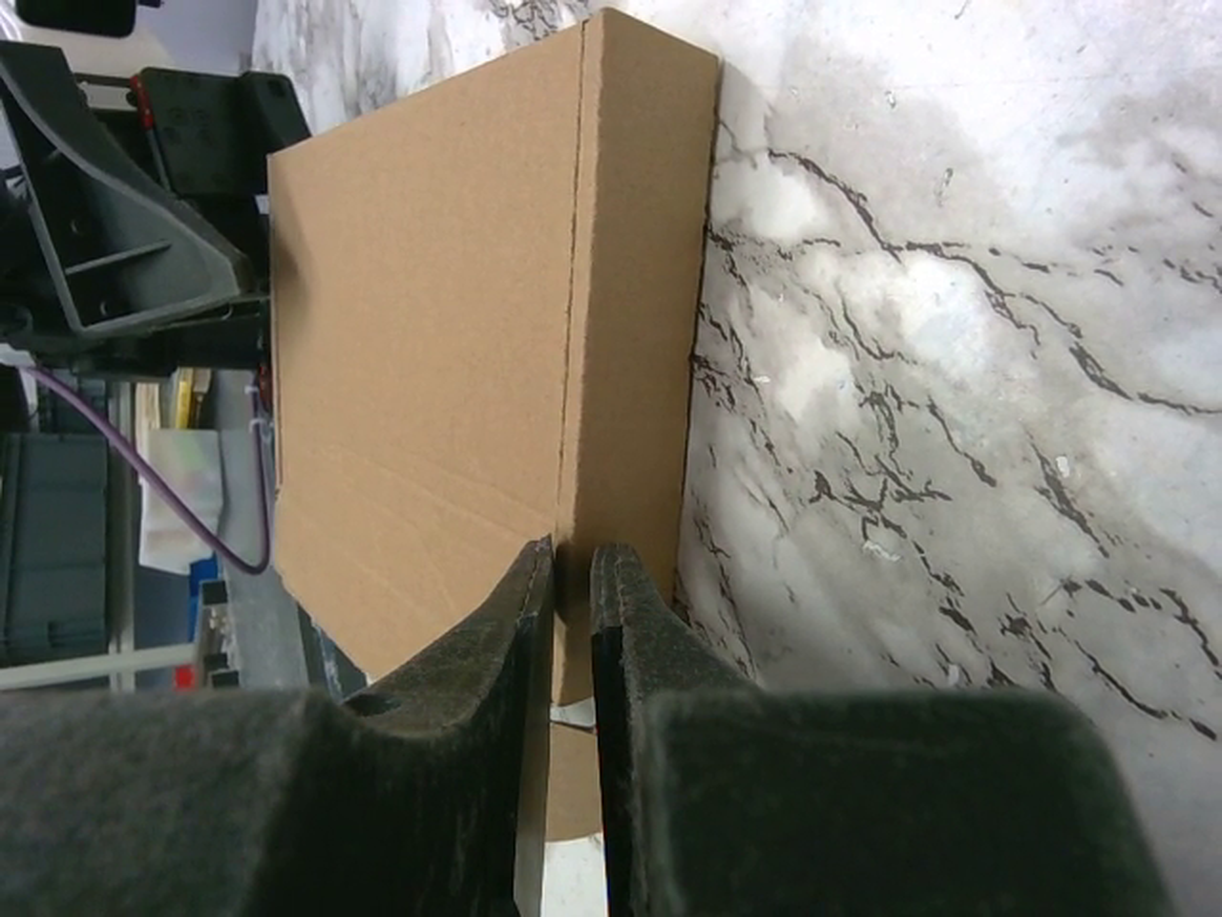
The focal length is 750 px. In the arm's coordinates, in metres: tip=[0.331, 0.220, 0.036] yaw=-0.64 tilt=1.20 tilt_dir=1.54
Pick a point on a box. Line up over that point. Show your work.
Box: at (442, 325)
Where the gripper would land: (673, 544)
Gap right in the image ~ -0.046 m
Gap up in the image ~ 0.050 m
Image right, in the arm's axes = (cos(yaw), sin(yaw)) = (cos(-0.64), sin(-0.64)) = (0.802, -0.597)
Image up, in the arm's axes = (-sin(yaw), cos(yaw)) = (0.597, 0.802)
Move = gap right * image right + gap up * image up = -0.046 * (0.802, -0.597) + 0.050 * (0.597, 0.802) = (-0.007, 0.068) m
New position = tip + move = (0.331, 0.220) + (-0.007, 0.068) = (0.324, 0.288) m
Length of the move = sqrt((-0.007)**2 + 0.068**2) = 0.068 m
Lined up before the move (within 0.02 m)? 0.068 >= 0.02, so no
